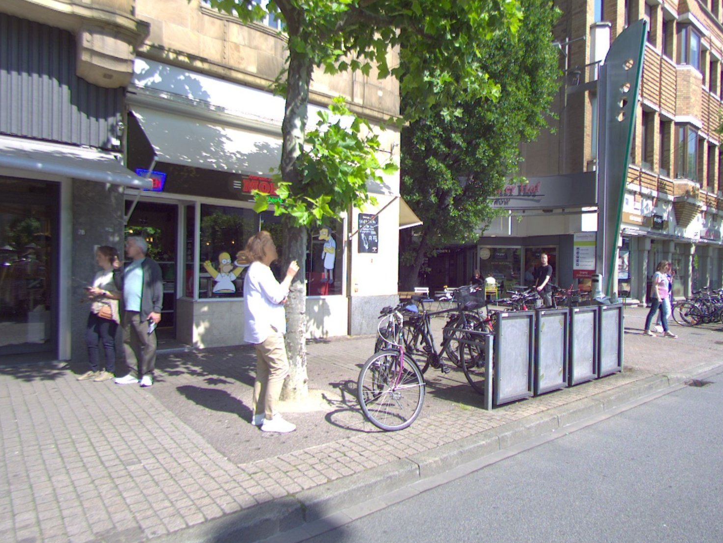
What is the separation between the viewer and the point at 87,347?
230 inches

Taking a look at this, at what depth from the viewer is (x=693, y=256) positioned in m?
21.2

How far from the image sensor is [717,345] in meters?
9.86

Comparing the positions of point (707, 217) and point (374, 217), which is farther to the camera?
point (707, 217)

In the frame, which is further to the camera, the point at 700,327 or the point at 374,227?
the point at 700,327

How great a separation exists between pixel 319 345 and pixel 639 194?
14.7 meters

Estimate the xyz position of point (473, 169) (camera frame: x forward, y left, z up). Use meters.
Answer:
(11.71, -2.70, 2.37)

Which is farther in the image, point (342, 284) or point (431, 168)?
point (431, 168)

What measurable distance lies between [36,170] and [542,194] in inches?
600

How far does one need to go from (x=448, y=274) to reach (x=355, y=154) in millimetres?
29301

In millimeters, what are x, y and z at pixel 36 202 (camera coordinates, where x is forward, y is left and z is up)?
(7052, 4571, 933)

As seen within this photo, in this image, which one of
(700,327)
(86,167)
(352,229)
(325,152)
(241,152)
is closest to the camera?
(325,152)

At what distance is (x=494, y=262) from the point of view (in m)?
19.6

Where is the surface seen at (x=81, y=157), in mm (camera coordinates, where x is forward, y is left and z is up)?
(6001, 3356, 1320)

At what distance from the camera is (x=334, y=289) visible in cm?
993

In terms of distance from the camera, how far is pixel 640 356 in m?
8.51

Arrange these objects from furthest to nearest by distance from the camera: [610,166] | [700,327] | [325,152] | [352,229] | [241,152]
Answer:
1. [610,166]
2. [700,327]
3. [352,229]
4. [241,152]
5. [325,152]

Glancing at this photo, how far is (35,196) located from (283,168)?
4.12 meters

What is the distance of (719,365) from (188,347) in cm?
878

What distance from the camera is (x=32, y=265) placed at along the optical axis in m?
8.62

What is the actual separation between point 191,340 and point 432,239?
8080mm

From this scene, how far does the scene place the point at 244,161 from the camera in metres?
7.05

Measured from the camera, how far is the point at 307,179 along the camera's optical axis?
504cm
